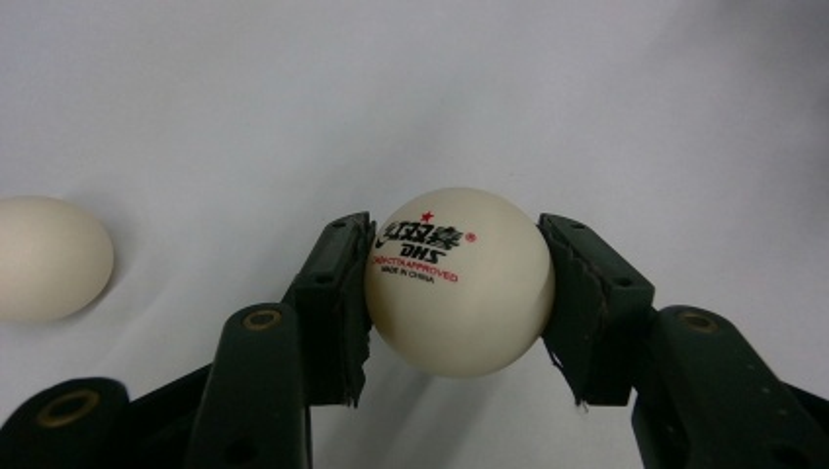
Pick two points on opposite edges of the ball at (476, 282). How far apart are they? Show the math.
True size ≈ 3.3 cm
Edge pixels: (366, 282), (554, 282)
Size in the image = 554 − 366 = 188 px
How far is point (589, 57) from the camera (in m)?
0.184
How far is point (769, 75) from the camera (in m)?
0.181
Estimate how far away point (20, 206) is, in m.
0.126
